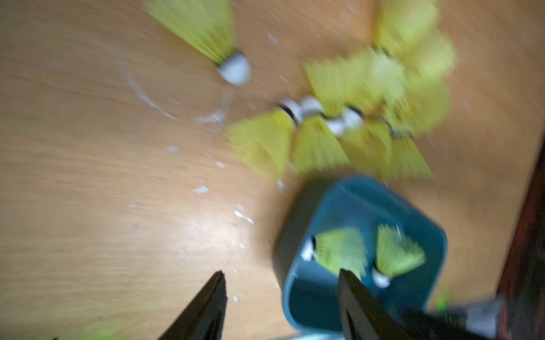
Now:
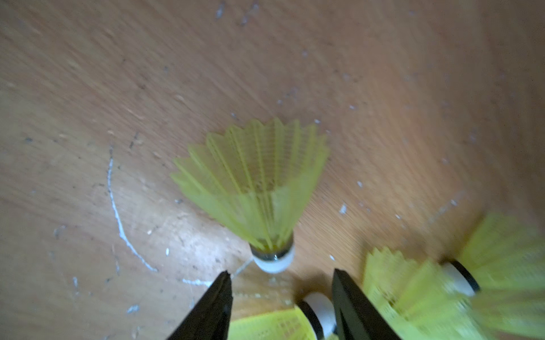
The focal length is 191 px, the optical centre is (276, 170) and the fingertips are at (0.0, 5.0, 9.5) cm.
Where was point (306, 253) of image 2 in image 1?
[264, 80]
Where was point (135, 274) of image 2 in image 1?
[163, 123]
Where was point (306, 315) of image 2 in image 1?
[283, 108]
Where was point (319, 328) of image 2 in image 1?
[293, 115]
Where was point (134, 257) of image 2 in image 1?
[158, 111]
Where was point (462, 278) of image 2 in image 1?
[382, 52]
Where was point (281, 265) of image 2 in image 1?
[239, 73]
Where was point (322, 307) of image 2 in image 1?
[291, 104]
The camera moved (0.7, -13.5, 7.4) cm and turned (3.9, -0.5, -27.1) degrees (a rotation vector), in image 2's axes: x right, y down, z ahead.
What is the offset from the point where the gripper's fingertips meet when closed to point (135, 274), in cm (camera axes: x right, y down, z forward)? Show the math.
Match in image 1: (163, 123)
Lens distortion: small
Corrected for the turn = (163, 123) rotated by (-3.9, 0.5, 27.1) degrees = (198, 92)
Parallax in y = 92 − 274 = -182 px
Pixels from centre = 92 − 170 = -78 px
Depth = (focal length × move down − pixels from centre × move ahead) ÷ parallax = (191 × (-13.5) − (-78) × 7.4) ÷ (-182) = (-2578.5 − (-577.2)) ÷ (-182) = -2001.3 ÷ (-182) = 11.0 cm
Right of the camera ≈ -8.2 cm
Down from the camera ≈ 5.6 cm
From the fingertips = (right, down, depth) − fingertips = (-8.2, 5.6, 11.0) − (0.0, 5.0, 9.5) = (-8.2, 0.6, 1.5) cm
Between the fingers? no
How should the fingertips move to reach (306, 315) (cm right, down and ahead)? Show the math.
Match in image 1: (283, 108)
Lens distortion: small
Corrected for the turn = (283, 108) rotated by (-3.9, 0.5, 27.1) degrees = (308, 132)
Parallax in y = 132 − 315 = -183 px
Pixels from centre = 132 − 170 = -38 px
Depth = (focal length × move down − pixels from centre × move ahead) ÷ parallax = (191 × (-13.5) − (-38) × 7.4) ÷ (-183) = (-2578.5 − (-281.2)) ÷ (-183) = -2297.3 ÷ (-183) = 12.6 cm
Right of the camera ≈ 1.9 cm
Down from the camera ≈ 8.9 cm
From the fingertips = (right, down, depth) − fingertips = (1.9, 8.9, 12.6) − (0.0, 5.0, 9.5) = (1.9, 3.9, 3.1) cm
Between the fingers? no
